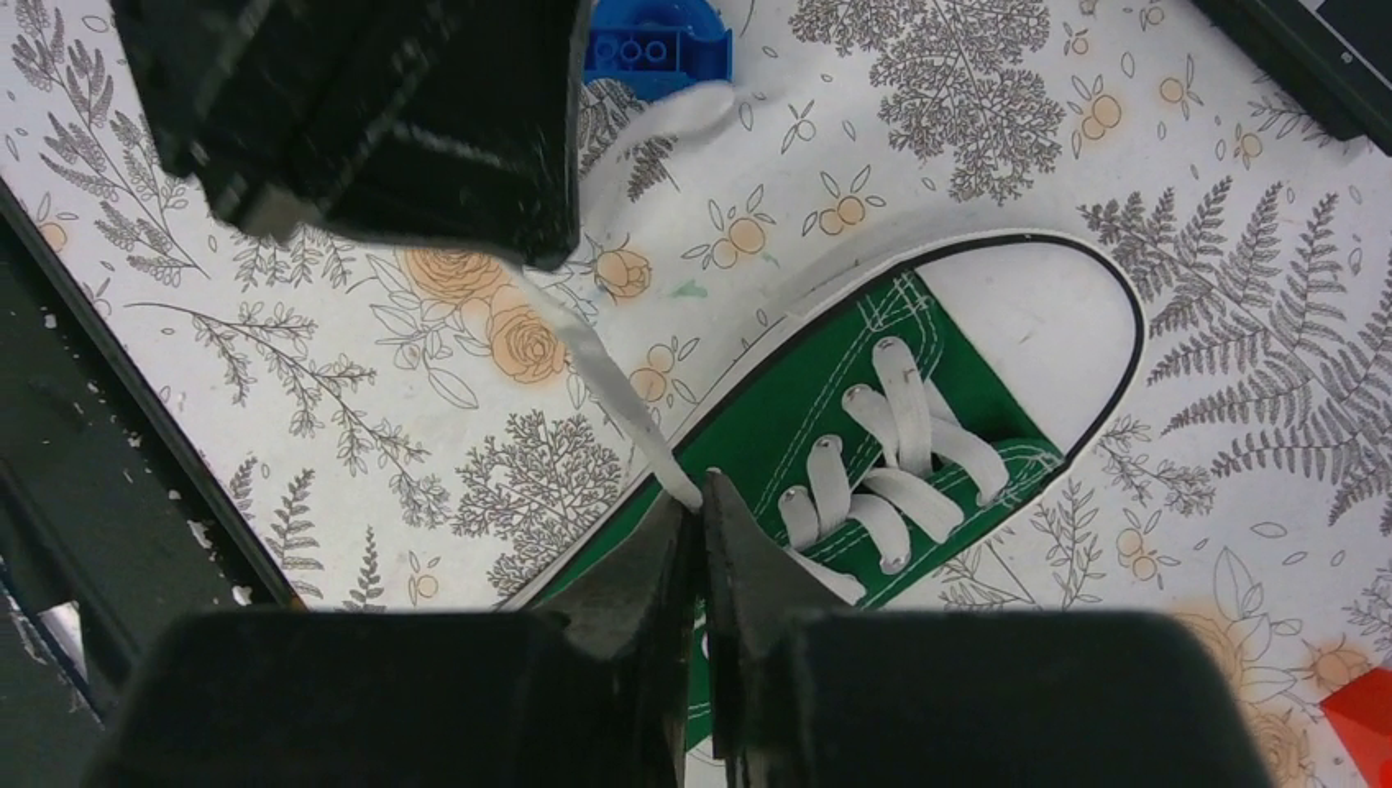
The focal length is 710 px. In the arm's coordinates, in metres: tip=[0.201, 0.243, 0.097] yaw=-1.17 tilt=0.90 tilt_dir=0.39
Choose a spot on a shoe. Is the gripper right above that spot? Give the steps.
Shoe: at (915, 398)
Spot straight below the gripper: (701, 461)
Error right in the image ~ 0.057 m
Error up in the image ~ 0.020 m
Image right, in the arm's axes = (cos(yaw), sin(yaw)) = (cos(-1.17), sin(-1.17)) = (0.390, -0.921)
Image up, in the arm's axes = (-sin(yaw), cos(yaw)) = (0.921, 0.390)
Move = error right * image right + error up * image up = 0.057 * (0.390, -0.921) + 0.020 * (0.921, 0.390) = (0.041, -0.045) m
Goal = tip + move = (0.201, 0.243) + (0.041, -0.045) = (0.242, 0.198) m
Distance to move = sqrt(0.041**2 + (-0.045)**2) = 0.061 m
Lined up (within 0.02 m)? 0.061 >= 0.02, so no
